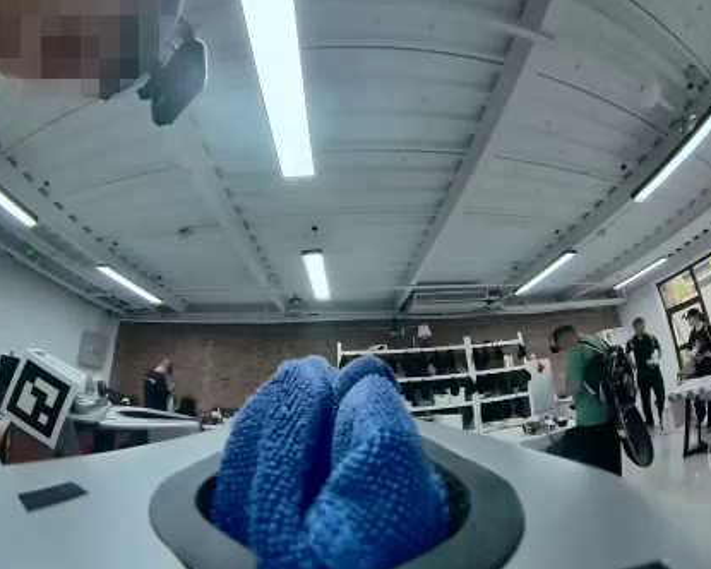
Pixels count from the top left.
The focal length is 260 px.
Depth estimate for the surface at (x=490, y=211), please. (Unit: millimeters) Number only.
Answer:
2552
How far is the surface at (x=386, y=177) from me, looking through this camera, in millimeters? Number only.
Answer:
2097
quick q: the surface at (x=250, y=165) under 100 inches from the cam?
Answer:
Yes.
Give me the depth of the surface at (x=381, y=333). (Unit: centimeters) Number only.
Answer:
451.5
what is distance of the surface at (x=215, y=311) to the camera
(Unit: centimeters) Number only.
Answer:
441.5
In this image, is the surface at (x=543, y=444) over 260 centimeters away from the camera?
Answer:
No.
